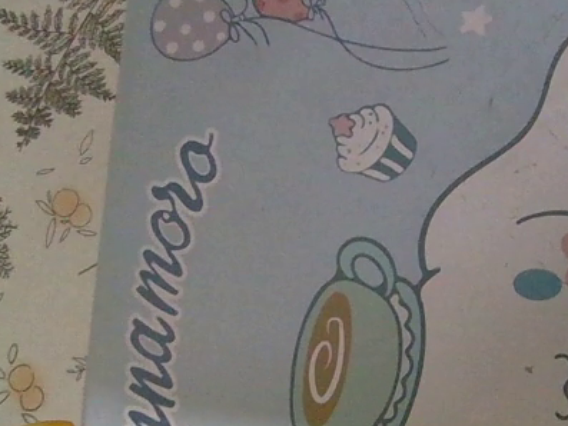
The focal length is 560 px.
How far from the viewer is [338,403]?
0.10 metres

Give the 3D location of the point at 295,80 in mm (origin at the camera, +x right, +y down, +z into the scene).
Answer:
(2, -25, 109)

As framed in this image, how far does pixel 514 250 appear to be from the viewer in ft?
0.32

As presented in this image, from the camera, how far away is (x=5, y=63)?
0.22m

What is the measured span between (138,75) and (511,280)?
3.27 inches

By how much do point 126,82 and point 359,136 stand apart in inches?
1.92

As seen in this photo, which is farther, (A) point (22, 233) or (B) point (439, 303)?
(A) point (22, 233)

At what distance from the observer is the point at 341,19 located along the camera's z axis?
10.8 cm

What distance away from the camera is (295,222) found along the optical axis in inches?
4.14

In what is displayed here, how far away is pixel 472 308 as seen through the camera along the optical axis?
0.10m

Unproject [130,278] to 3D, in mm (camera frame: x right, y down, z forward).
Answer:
(-29, 13, 111)

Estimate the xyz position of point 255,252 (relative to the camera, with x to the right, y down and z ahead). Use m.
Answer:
(-0.005, 0.007, 0.106)

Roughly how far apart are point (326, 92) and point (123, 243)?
4.9cm

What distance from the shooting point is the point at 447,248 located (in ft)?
0.32

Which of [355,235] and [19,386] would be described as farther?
[19,386]

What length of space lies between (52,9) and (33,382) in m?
0.13

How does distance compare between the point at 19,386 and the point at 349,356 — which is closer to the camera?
the point at 349,356

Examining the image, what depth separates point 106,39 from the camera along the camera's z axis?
0.21 m

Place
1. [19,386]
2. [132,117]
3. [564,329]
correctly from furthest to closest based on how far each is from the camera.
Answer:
[19,386] → [132,117] → [564,329]

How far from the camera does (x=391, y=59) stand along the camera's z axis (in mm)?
105

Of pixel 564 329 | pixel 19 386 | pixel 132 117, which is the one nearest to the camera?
pixel 564 329

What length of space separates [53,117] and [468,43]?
15.8 cm

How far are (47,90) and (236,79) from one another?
12.6 centimetres
